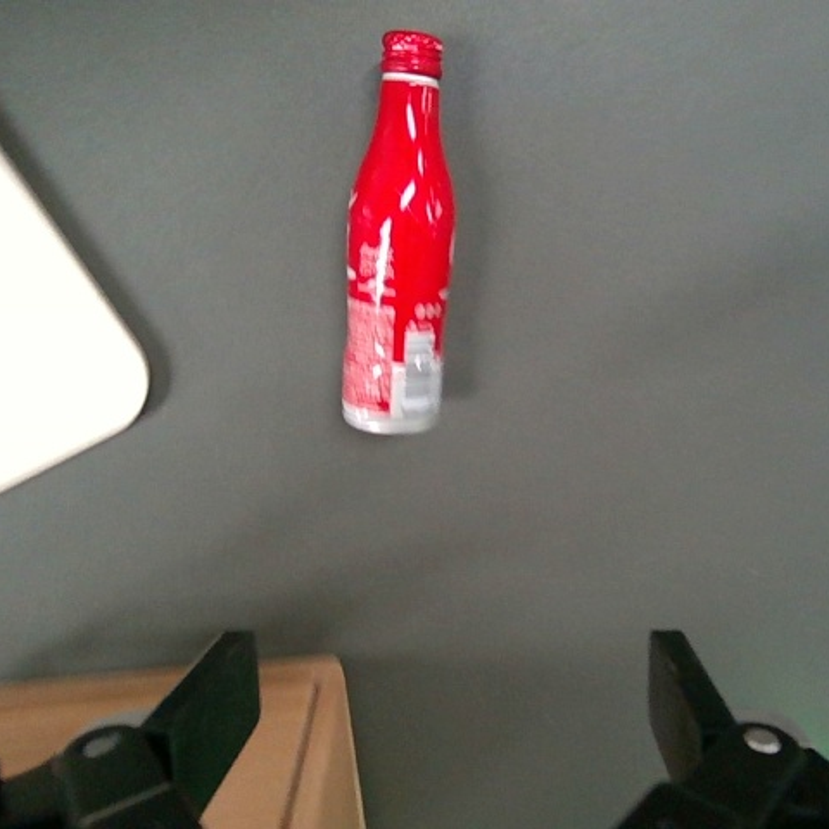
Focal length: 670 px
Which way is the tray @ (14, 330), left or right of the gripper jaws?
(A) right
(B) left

B

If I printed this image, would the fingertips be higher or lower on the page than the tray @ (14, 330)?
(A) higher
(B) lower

B

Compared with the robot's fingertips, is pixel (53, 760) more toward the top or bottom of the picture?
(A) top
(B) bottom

B

